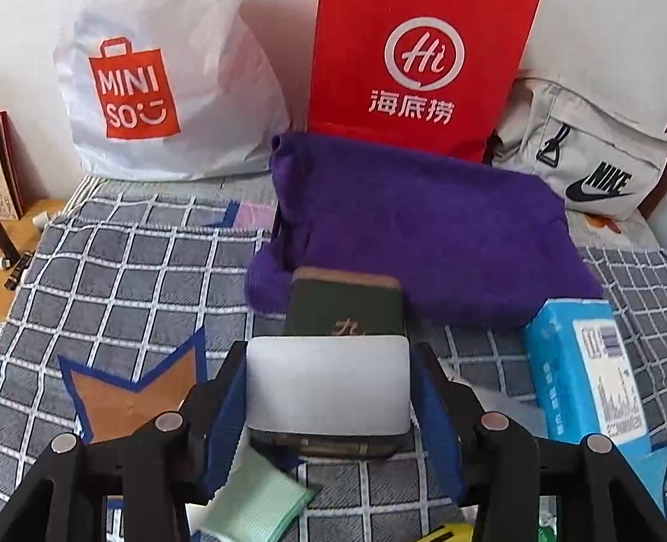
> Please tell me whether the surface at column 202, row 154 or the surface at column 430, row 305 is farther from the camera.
the surface at column 202, row 154
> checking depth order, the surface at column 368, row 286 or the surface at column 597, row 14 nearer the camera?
the surface at column 368, row 286
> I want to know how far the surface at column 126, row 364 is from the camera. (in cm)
24.9cm
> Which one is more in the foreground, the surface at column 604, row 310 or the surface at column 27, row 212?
the surface at column 604, row 310
